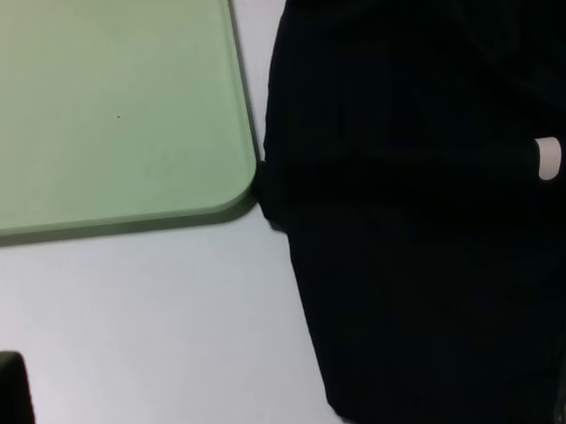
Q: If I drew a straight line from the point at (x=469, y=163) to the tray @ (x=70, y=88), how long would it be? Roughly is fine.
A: Close to 0.27 m.
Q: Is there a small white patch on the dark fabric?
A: Yes, there is.
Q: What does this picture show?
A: A pale green tray and a piece of black fabric with a small white patch lie on a white surface, with a dark gripper tip at the lower left.
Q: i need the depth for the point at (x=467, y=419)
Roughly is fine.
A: Close to 0.36 m.
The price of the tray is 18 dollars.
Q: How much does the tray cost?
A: 18 dollars
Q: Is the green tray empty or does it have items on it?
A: The part of the green tray in view is empty.
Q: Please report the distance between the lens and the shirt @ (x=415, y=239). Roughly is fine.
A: Approximately 0.41 m.
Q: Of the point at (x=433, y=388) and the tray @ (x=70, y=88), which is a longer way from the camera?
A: I'd go with the tray @ (x=70, y=88).
